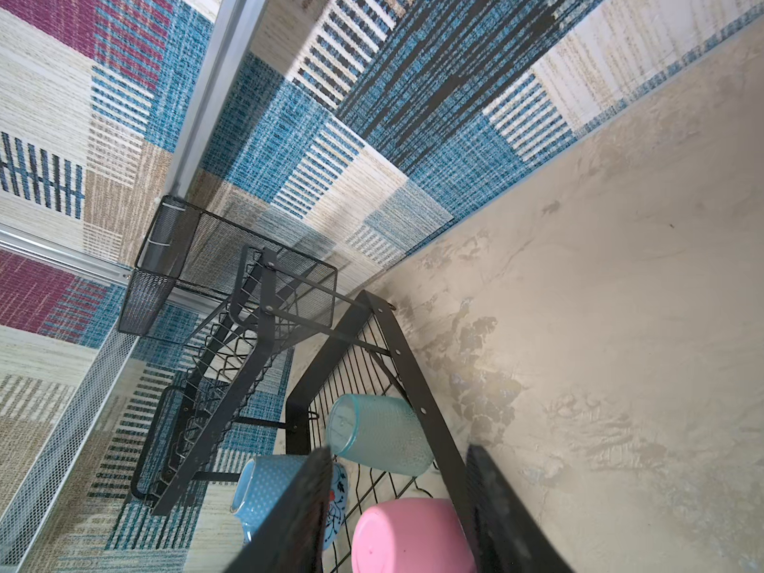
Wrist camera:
> In the camera frame (x right, y forward, z up), what are the coordinates of the opaque pink cup if the origin is placed at the point where the gripper's fingertips meet? Use inches.
[0.3, 6.6, -5.6]
> Determine the 3D coordinates of the blue mug in the camera frame, defined as x right, y forward, z up, and express them in inches.
[-5.5, 13.5, -7.5]
